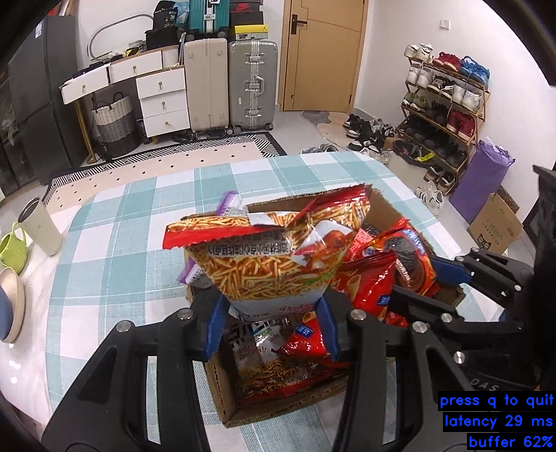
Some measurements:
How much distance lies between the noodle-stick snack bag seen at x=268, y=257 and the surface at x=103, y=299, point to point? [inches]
14.4 in
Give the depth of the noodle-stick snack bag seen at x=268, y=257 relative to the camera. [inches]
3.0 in
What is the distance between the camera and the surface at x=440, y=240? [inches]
15.6 in
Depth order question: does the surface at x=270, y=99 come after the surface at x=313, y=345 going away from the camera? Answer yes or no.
yes
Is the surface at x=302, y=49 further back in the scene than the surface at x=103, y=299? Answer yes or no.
yes
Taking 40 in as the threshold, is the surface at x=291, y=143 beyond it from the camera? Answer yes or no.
yes
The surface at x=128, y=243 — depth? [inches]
13.8 in
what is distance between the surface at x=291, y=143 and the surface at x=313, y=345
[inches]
82.0 in
